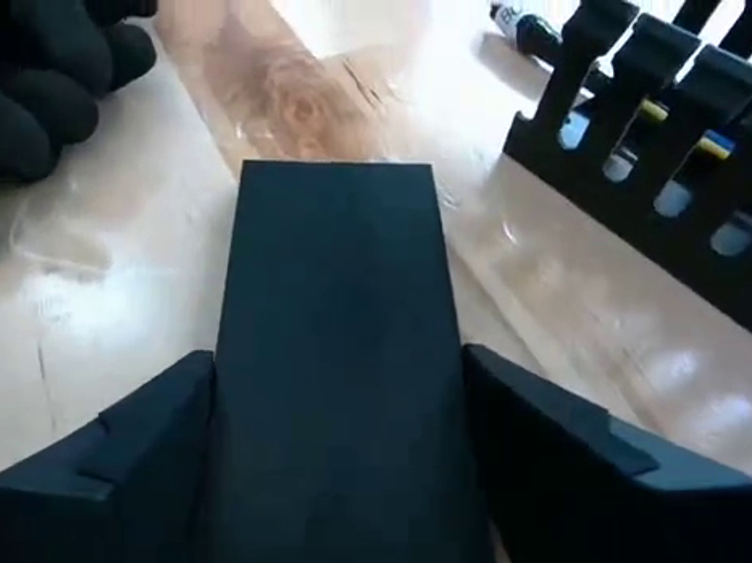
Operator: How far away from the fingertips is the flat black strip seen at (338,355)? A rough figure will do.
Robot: 1cm.
